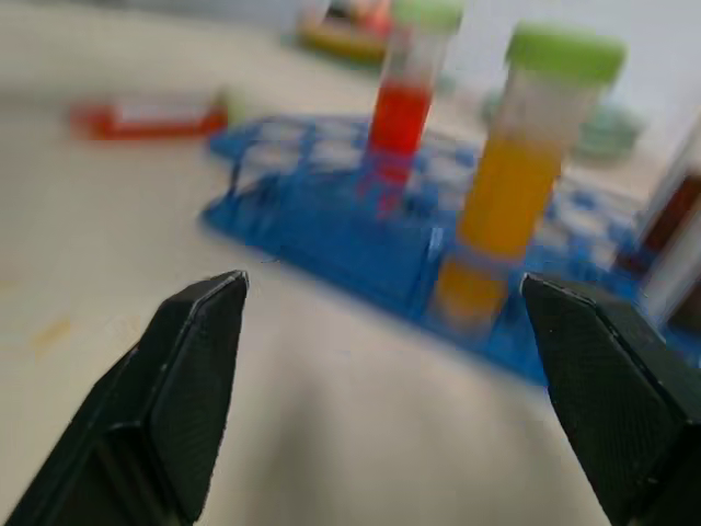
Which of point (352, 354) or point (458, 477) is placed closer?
point (458, 477)

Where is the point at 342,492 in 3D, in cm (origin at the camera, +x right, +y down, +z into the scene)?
(-0.1, 6.3, 11.9)

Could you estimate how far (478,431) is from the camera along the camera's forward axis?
143mm

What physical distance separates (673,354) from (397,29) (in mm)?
181

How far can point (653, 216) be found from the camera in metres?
0.19

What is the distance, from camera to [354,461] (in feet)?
0.42

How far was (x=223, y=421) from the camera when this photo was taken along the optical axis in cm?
8.1

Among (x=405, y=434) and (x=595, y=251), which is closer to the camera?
(x=405, y=434)

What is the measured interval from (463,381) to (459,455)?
0.04 m

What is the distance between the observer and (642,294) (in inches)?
7.06

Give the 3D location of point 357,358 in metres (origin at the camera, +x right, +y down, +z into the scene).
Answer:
(0.004, 0.036, 0.163)

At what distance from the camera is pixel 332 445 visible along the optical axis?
130 mm

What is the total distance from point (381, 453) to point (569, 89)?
0.12 m

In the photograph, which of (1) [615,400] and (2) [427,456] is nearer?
(1) [615,400]

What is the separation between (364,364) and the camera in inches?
6.35

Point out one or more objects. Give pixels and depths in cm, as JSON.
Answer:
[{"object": "orange-filled tube", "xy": [516, 209], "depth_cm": 14.6}]

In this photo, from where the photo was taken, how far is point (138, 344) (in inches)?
2.59

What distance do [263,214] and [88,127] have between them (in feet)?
0.52
